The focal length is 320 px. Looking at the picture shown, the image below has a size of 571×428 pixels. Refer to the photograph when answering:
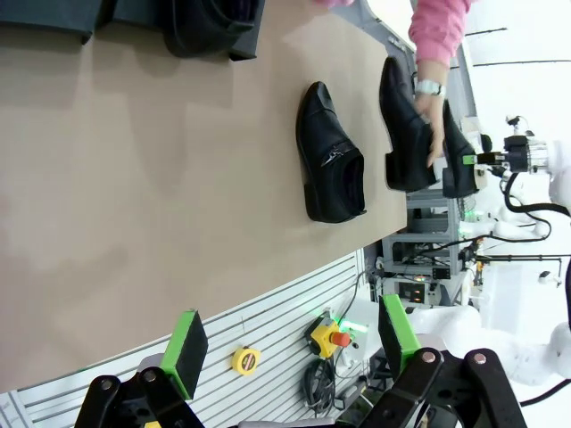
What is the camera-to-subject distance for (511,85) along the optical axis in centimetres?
312.8

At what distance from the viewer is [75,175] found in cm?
29.9

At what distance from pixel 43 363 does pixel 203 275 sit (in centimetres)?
24.5

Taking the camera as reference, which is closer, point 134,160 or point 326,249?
point 134,160

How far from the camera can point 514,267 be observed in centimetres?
291.9

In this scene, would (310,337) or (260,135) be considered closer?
(260,135)

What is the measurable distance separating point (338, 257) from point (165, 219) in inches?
16.01

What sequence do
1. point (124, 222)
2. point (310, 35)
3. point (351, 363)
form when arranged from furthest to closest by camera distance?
point (351, 363)
point (310, 35)
point (124, 222)

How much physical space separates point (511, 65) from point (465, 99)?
2.746 ft

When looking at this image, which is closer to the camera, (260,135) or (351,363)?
(260,135)

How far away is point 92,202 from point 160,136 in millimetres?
121

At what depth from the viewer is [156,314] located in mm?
374

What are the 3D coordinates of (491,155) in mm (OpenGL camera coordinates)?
(493, 154, -667)

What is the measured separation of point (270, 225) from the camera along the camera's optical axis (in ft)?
1.748

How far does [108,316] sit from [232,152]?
286 millimetres

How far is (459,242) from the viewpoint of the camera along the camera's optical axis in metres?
2.270

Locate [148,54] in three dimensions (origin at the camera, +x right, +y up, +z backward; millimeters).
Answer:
(-180, 214, -357)

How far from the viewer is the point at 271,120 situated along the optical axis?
53.3 centimetres

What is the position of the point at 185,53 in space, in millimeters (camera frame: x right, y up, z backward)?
(-113, 183, -314)

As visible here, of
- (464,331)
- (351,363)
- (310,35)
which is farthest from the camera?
(351,363)

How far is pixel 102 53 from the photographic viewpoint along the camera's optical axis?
308mm

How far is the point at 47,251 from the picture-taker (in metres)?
0.274

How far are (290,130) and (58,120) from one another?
390mm
